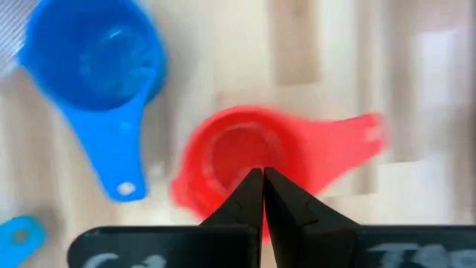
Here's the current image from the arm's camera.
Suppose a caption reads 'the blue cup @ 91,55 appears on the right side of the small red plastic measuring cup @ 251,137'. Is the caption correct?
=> no
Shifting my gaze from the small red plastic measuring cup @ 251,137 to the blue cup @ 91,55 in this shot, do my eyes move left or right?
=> left
